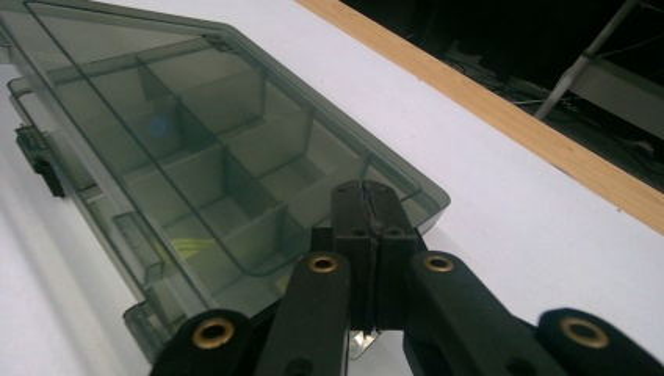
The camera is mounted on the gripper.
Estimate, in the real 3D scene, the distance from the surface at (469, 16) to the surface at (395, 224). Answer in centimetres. Around 209.7 centimetres.
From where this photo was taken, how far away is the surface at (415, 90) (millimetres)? Around 324 millimetres.
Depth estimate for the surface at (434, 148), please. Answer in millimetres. Around 273 millimetres.
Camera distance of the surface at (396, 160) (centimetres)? Around 18.8 centimetres.
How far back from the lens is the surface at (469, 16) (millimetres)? Around 1818 millimetres.
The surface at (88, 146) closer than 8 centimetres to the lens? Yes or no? No.
